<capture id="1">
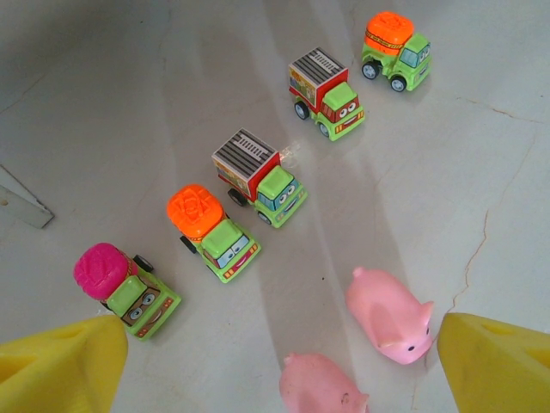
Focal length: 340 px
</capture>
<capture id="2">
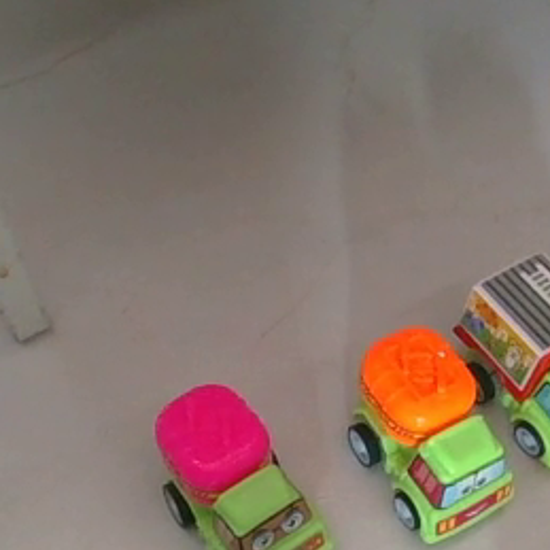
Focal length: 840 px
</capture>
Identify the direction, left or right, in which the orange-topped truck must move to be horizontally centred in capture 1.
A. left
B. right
A
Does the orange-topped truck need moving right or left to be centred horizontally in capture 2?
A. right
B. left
B
